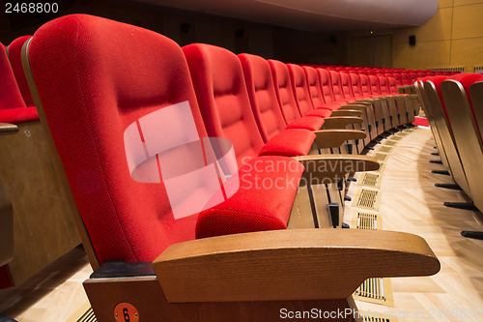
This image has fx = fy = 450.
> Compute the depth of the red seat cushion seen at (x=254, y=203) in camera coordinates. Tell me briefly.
Somewhere near 4.1 ft.
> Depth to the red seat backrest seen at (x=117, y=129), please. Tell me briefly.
Somewhere near 3.8 ft.
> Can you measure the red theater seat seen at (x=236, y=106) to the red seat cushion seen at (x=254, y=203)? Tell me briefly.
Approximately 3.6 ft.
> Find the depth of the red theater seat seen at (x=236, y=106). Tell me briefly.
Depth: 7.4 ft.
